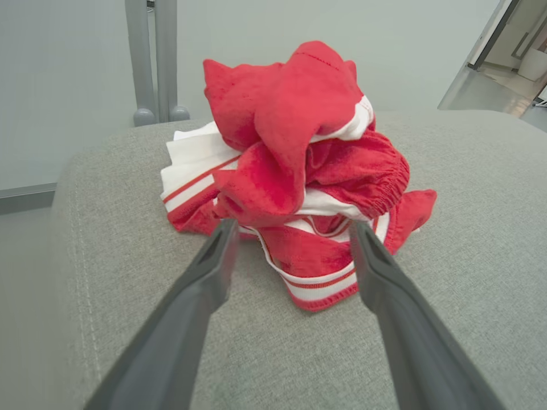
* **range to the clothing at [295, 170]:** 5.1 in
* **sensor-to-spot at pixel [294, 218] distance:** 6.2 in
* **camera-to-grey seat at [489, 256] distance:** 10.3 in
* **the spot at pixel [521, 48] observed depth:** 134.2 in
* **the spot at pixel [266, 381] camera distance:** 6.3 in
